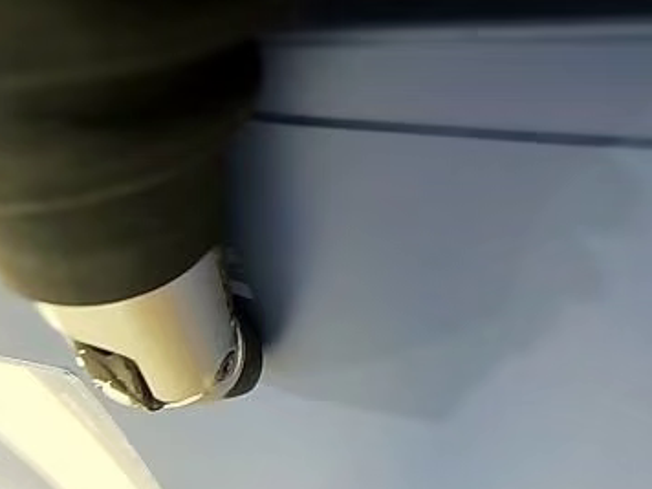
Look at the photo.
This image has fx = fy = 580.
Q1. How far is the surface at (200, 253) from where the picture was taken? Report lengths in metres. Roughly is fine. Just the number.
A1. 0.08

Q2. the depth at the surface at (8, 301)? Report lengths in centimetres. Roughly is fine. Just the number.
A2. 14

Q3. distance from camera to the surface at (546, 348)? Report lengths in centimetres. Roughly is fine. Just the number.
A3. 8

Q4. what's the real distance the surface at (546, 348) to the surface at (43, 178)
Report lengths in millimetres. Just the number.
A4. 70

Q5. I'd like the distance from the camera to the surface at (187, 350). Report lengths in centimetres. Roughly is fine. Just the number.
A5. 9

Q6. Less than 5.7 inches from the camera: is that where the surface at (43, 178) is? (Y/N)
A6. Y.

